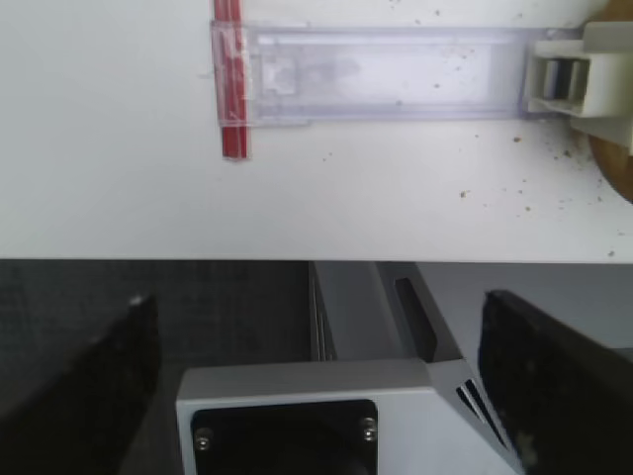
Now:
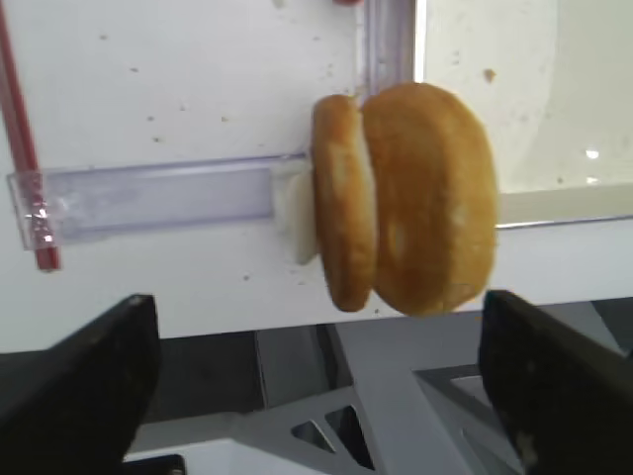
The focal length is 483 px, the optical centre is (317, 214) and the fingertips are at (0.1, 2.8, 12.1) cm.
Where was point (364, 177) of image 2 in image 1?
out of view
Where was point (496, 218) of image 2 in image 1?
out of view
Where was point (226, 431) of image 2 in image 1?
[423, 380]
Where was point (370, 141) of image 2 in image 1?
out of view
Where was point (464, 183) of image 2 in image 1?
out of view
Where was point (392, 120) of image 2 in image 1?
out of view
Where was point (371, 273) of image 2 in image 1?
out of view
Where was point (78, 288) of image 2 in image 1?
[266, 187]
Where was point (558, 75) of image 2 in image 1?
out of view
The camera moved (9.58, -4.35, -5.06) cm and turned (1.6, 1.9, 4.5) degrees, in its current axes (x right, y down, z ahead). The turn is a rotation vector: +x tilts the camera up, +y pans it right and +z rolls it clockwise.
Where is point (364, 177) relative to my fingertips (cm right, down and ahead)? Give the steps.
In image 1: out of view, so can't triangulate
Depth by eye ≈ 15.8 cm
Right of the camera = (x - centre x) · depth / focal length = (364 - 317) · 15.8 / 483 = 1.5 cm
Down from the camera = (y - centre y) · depth / focal length = (177 - 214) · 15.8 / 483 = -1.2 cm
From the fingertips = (right, down, depth) - fingertips = (1.5, -1.2, 15.8) - (0.1, 2.8, 12.1) = (1.4, -4.0, 3.7) cm
Between the fingers? no
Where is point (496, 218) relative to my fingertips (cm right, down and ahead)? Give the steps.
In image 1: out of view, so can't triangulate
Depth by eye ≈ 16.3 cm
Right of the camera = (x - centre x) · depth / focal length = (496 - 317) · 16.3 / 483 = 6.0 cm
Down from the camera = (y - centre y) · depth / focal length = (218 - 214) · 16.3 / 483 = 0.1 cm
From the fingertips = (right, down, depth) - fingertips = (6.0, 0.1, 16.3) - (0.1, 2.8, 12.1) = (5.9, -2.7, 4.2) cm
Between the fingers? no
